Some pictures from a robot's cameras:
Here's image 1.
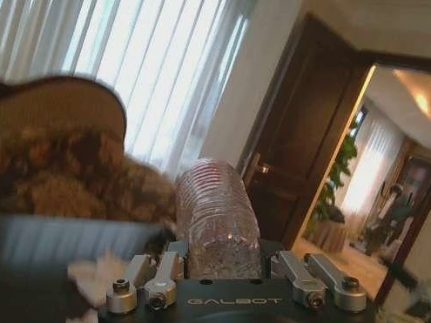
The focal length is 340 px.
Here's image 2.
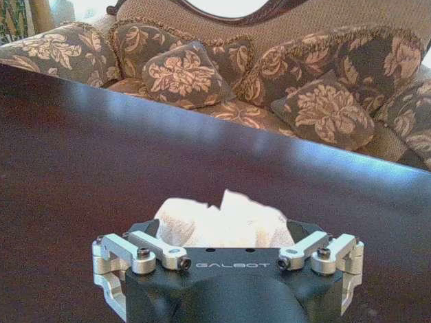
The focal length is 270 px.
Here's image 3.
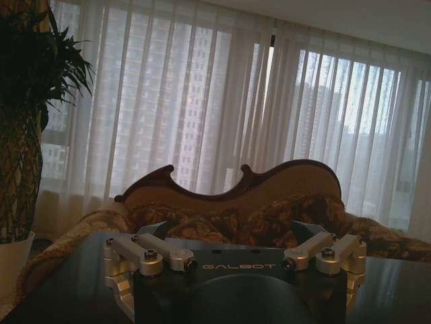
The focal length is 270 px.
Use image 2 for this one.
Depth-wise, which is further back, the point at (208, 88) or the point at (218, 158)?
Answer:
The point at (208, 88), it's more distant.
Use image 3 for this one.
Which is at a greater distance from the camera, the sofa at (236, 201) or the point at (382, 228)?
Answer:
That's the sofa at (236, 201).
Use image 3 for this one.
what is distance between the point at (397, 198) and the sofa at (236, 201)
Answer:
Around 2.07 m.
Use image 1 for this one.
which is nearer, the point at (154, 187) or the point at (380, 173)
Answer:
The point at (154, 187) is closest.
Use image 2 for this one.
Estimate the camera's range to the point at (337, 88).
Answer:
I'd say 1.18 m.
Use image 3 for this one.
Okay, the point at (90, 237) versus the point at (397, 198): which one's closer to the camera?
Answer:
The point at (90, 237).
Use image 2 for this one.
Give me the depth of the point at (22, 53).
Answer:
0.94 m or so.
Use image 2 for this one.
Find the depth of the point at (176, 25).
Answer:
It's about 1.37 m away.
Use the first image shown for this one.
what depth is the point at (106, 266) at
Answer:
0.52 m from the camera.
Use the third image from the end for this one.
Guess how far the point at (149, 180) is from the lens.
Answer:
Maybe 1.72 m.
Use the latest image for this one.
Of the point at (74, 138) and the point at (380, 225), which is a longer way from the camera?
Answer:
That would be the point at (74, 138).
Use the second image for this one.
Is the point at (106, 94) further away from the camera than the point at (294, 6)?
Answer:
no
